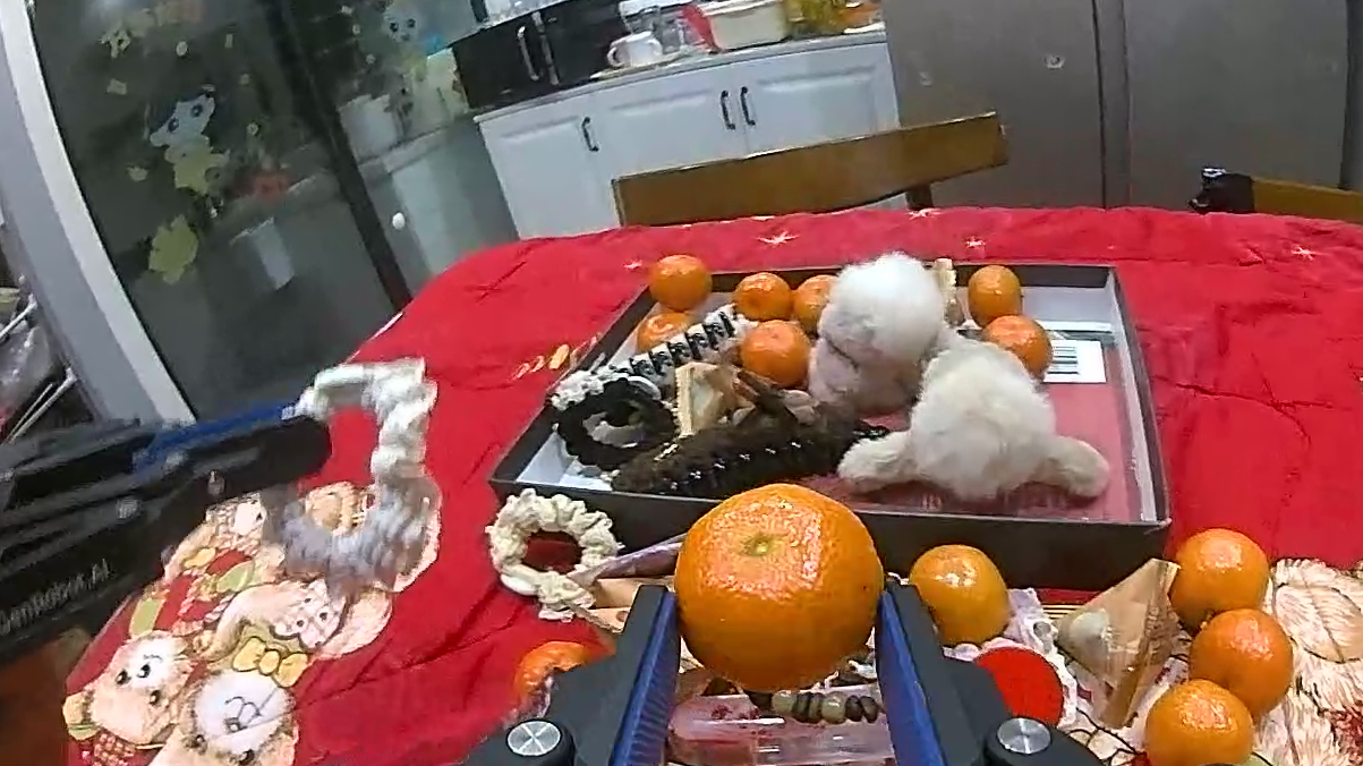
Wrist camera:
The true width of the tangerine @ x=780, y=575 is 3.6 cm.
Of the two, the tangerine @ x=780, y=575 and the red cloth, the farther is the red cloth.
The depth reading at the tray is 24.6 cm.
